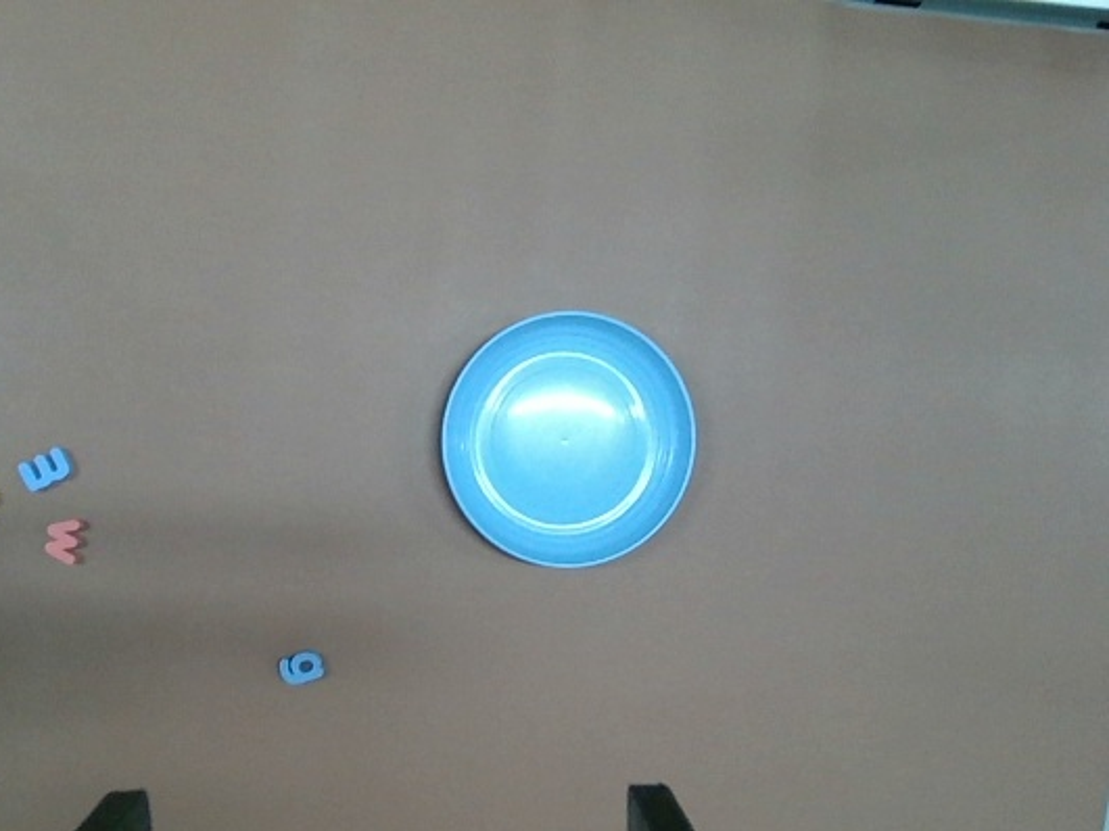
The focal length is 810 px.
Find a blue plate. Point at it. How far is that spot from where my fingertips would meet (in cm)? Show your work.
Where the fingertips would meet: pixel (391, 798), depth ~ 16.4 cm
Blue plate: pixel (569, 429), depth ~ 63.7 cm
Ahead = object depth - fingertip depth = 63.7 - 16.4 = 47.3 cm
Right of the fingertips ~ 10.8 cm
Down from the fingertips ~ -11.9 cm
Distance = sqrt(ahead**2 + right**2 + down**2) = sqrt(47.3**2 + 10.8**2 + (-11.9)**2) = 50.0 cm
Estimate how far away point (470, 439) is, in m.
0.629
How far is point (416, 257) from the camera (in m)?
0.627
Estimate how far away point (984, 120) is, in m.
0.634
